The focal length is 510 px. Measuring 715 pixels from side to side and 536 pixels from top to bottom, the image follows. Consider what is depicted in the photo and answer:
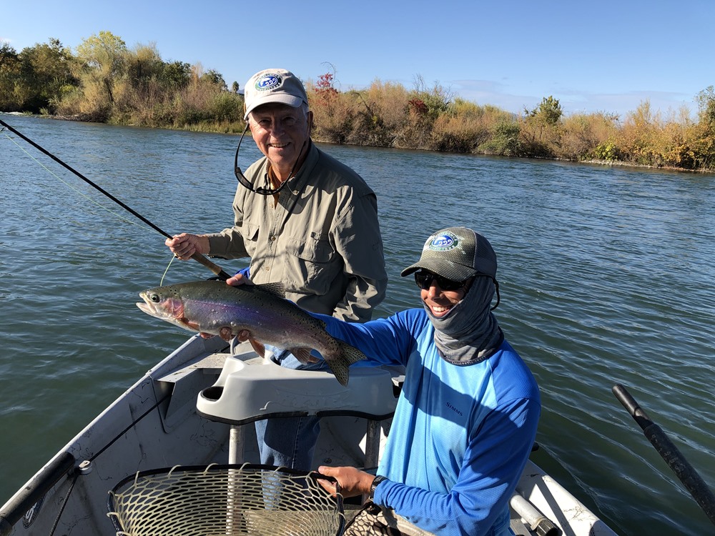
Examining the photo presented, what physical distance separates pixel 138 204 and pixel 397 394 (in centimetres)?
1340

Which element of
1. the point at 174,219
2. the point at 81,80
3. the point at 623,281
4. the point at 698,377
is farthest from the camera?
the point at 81,80

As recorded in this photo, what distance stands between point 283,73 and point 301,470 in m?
2.27

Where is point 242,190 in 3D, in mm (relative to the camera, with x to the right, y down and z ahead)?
(-788, -533, 3504)

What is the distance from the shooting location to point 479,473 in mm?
2008

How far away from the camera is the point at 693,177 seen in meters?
34.0

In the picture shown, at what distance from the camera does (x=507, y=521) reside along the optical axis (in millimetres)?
2229

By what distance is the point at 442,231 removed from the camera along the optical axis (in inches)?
89.5

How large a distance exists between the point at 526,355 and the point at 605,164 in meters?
38.4

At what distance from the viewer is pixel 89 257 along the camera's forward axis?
990cm

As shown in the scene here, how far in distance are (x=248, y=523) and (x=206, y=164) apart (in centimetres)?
2288

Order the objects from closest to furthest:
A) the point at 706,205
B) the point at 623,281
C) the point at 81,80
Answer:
1. the point at 623,281
2. the point at 706,205
3. the point at 81,80

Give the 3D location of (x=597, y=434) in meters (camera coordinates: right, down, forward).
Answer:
(2.79, 1.94, 5.93)

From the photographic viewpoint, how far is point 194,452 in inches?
161

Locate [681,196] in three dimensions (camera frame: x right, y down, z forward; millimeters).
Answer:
(15429, -3385, 24281)

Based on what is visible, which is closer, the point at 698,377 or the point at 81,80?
the point at 698,377

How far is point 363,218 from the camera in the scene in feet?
9.95

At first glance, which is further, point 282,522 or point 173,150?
point 173,150

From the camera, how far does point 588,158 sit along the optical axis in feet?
142

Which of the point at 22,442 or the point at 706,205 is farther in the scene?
the point at 706,205

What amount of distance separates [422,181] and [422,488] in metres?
22.0

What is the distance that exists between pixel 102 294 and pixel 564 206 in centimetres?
1725

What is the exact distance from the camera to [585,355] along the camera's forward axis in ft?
25.1
